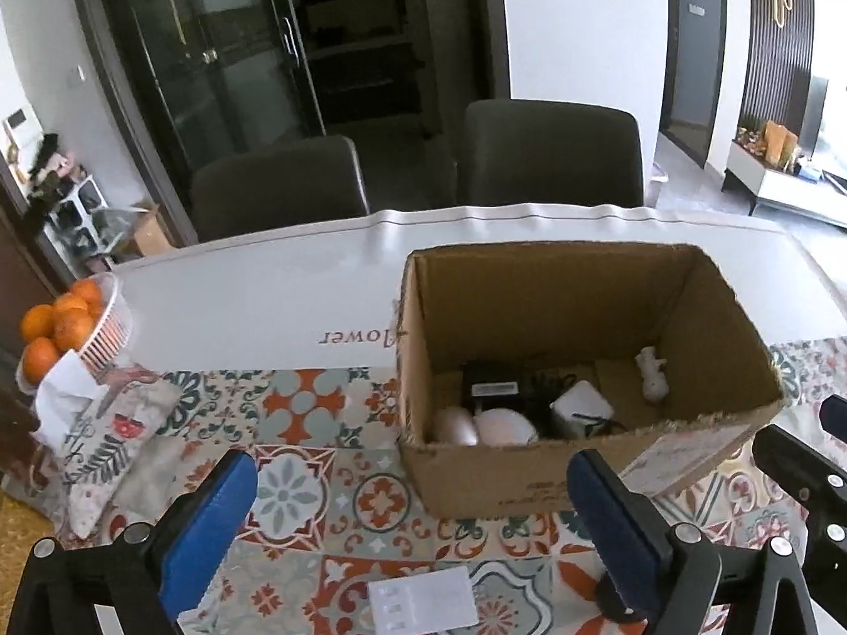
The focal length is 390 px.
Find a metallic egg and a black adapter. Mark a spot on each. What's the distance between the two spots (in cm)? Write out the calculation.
Metallic egg: at (452, 424), depth ≈ 24.8 cm
Black adapter: at (492, 387), depth ≈ 31.2 cm
Offset in the image plane ≈ 4.3 cm
Depth offset = 31.2 - 24.8 = 6.4 cm
Straight-line distance = √(offset in the image plane² + depth offset²) = √(4.3² + 6.4²) = 7.7 cm
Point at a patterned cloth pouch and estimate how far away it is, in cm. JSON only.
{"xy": [102, 440], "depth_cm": 31.6}
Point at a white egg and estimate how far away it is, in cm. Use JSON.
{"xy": [502, 426], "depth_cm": 27.0}
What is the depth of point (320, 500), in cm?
31.4
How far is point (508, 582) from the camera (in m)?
0.249
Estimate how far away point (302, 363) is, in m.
0.417
